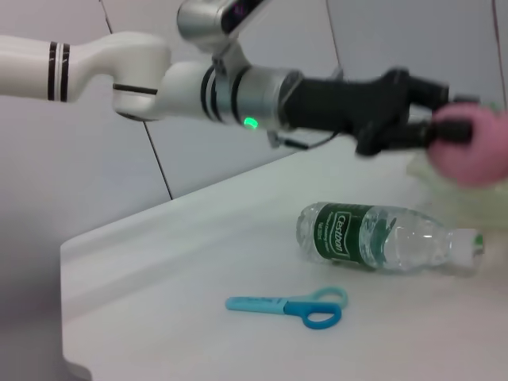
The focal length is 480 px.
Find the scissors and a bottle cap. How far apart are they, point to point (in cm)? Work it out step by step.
Scissors: at (304, 305), depth ≈ 43.3 cm
Bottle cap: at (466, 249), depth ≈ 40.0 cm
Gap across the image ≈ 14.1 cm
Depth gap = 43.3 − 40.0 = 3.3 cm
Straight-line distance = √(gap across the image² + depth gap²) = √(14.1² + 3.3²) = 14.5 cm
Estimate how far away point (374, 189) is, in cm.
68.1
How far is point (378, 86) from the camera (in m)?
0.41
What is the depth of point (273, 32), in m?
0.92
